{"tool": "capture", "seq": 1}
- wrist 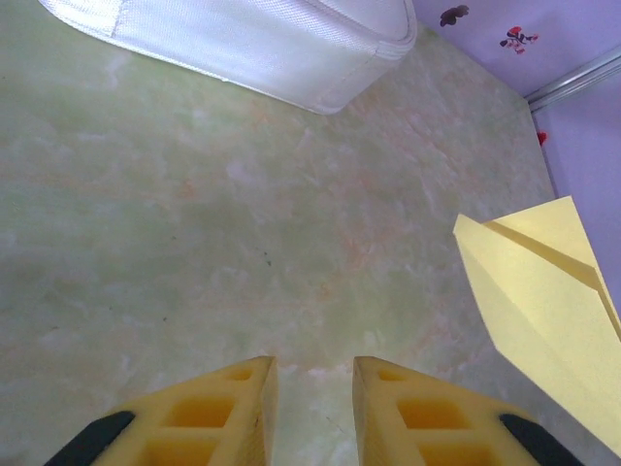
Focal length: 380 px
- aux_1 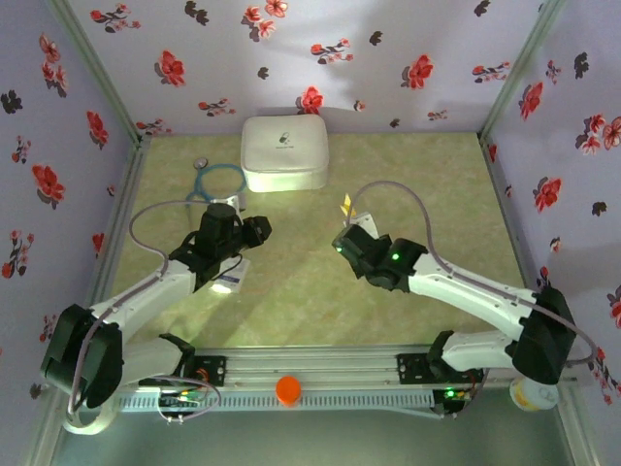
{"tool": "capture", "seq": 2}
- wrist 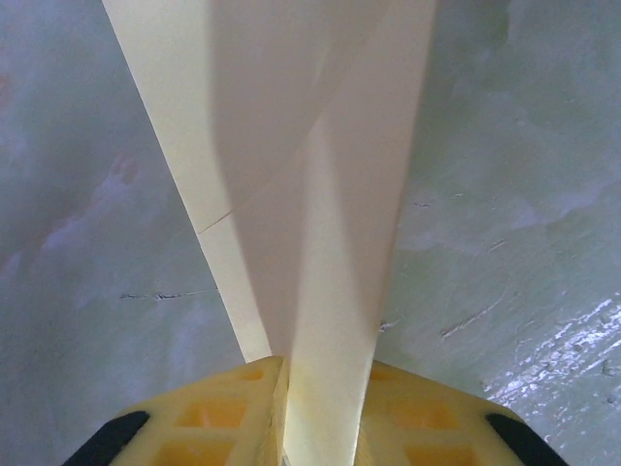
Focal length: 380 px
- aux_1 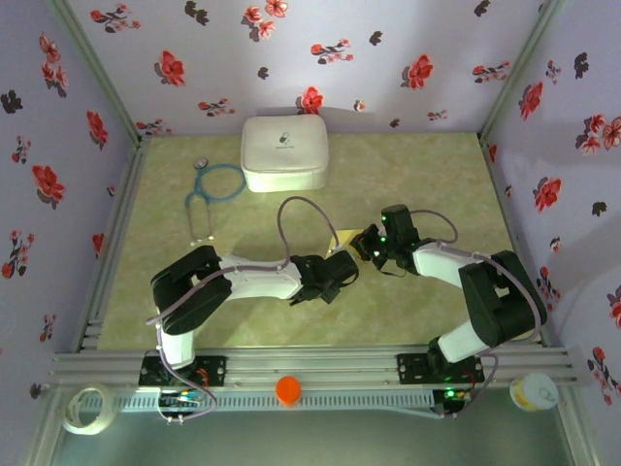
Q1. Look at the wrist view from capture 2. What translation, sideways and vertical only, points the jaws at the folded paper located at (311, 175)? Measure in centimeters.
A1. 0.2 cm left, 3.5 cm up

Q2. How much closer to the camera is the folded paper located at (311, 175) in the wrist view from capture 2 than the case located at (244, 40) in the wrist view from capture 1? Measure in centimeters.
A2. 14.2 cm

